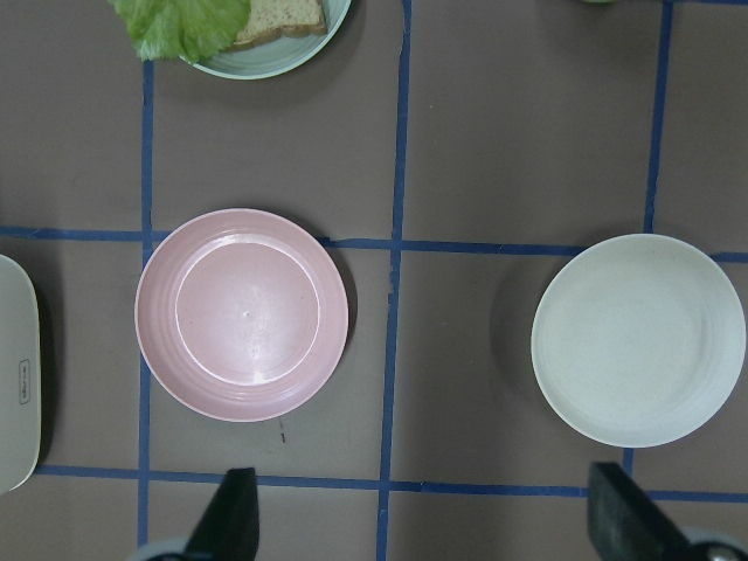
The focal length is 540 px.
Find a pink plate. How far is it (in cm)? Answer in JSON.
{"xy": [242, 304], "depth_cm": 52.9}
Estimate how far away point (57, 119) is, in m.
0.518
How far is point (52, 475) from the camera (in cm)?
54.3
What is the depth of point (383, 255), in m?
0.528
